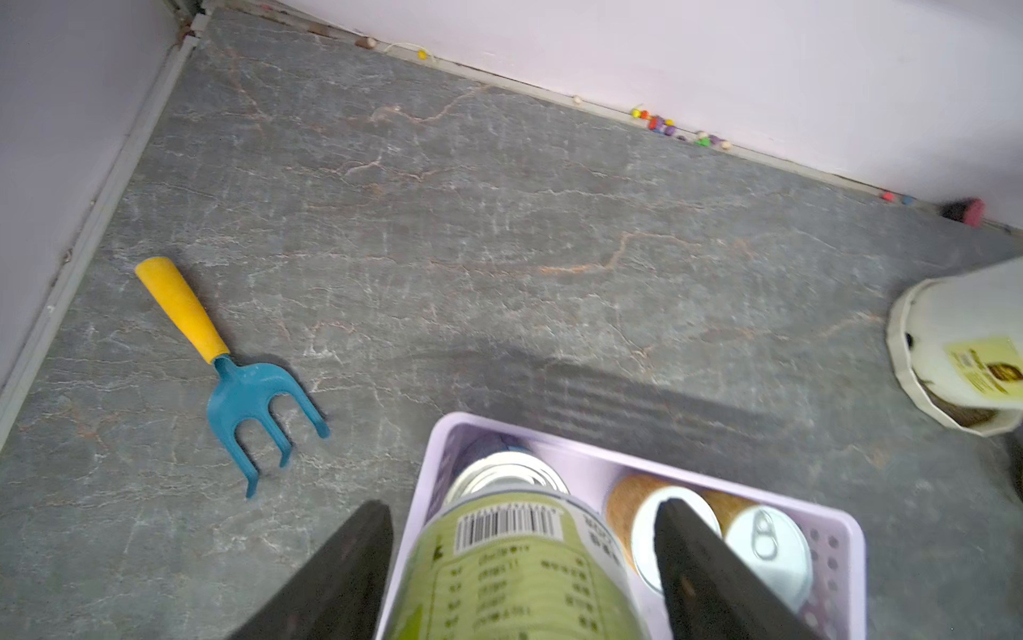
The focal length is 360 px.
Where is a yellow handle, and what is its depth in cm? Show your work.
Position in the image: (157, 272)
Edges: (147, 259), (219, 355)
Size in pixels = √((219 − 147)² + (355 − 259)²) = 120 px
True size ≈ 9.9 cm
Depth = focal length × true size ÷ size in pixels = 360 × 9.9 ÷ 120 = 29.7 cm
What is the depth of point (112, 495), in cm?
29.0
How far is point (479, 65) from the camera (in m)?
0.427
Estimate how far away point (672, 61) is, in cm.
38.2
